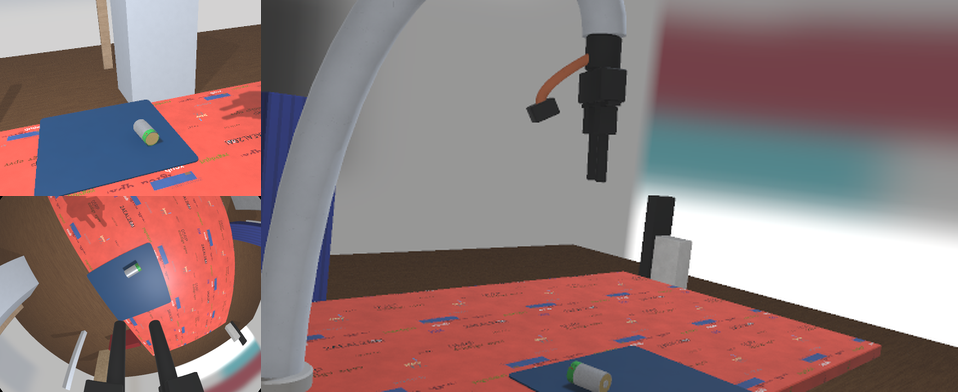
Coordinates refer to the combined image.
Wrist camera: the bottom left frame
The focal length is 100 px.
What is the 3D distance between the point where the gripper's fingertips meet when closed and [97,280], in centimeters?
35.4

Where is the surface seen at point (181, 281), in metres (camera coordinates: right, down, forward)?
(0.237, -0.058, 0.421)

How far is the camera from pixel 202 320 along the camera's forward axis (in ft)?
1.847

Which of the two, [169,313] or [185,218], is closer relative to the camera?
[185,218]

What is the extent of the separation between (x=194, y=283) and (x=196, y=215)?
32.0 cm

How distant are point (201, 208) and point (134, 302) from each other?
554mm

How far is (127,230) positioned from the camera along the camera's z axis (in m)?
0.317

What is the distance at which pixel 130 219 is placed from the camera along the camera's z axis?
0.971 feet

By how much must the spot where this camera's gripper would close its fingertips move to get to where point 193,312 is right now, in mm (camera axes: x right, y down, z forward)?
(372, 75, 409)

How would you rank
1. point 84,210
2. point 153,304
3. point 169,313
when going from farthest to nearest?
1. point 169,313
2. point 153,304
3. point 84,210

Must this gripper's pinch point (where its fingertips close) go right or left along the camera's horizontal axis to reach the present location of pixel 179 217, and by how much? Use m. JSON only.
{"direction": "right", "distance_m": 0.188}

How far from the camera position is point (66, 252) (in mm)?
1033

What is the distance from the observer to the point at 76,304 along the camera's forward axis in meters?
1.435

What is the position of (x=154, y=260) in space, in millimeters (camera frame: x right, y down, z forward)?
(96, -133, 374)

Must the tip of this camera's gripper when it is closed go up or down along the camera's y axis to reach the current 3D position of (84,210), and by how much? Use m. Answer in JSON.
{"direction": "up", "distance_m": 0.362}

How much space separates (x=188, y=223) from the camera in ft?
0.944

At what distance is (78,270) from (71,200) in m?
1.028

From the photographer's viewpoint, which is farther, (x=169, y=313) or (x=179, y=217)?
(x=169, y=313)

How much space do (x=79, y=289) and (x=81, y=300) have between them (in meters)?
0.177

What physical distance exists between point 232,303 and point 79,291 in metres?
3.155

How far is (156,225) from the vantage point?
30.6 centimetres

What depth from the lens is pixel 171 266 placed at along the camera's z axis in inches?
15.20

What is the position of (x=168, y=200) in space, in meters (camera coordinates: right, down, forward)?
(0.147, -0.359, 0.246)

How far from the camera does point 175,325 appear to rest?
0.571m

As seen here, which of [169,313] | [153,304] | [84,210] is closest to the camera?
[84,210]

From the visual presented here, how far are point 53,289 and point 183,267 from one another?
5.720 feet
